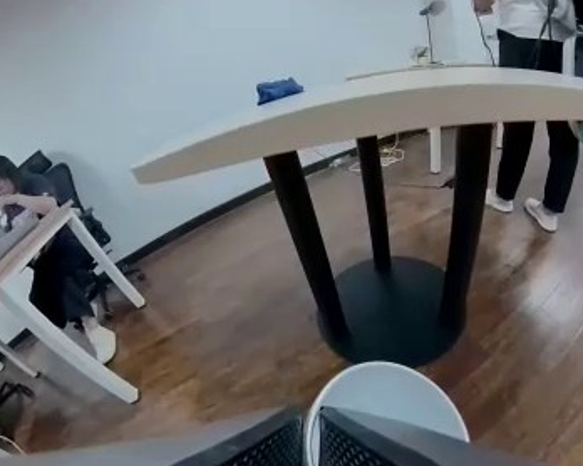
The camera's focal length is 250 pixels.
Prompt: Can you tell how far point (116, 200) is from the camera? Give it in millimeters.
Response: 1762 mm

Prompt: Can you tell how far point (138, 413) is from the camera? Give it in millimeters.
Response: 776 mm

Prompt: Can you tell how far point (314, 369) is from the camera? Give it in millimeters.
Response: 737 mm

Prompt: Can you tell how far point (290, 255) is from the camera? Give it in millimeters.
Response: 1323 mm

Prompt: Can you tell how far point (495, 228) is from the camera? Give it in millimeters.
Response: 1018 mm

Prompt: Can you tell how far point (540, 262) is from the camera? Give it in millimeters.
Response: 769 mm

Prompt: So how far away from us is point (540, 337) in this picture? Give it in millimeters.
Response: 532 mm

